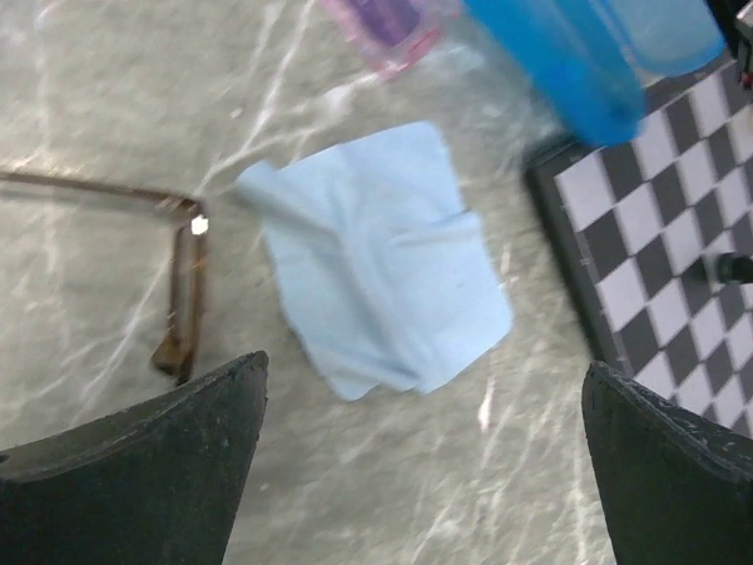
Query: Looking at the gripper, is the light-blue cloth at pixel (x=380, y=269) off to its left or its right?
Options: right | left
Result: left
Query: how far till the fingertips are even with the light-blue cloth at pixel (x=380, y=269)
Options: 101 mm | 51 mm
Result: 101 mm
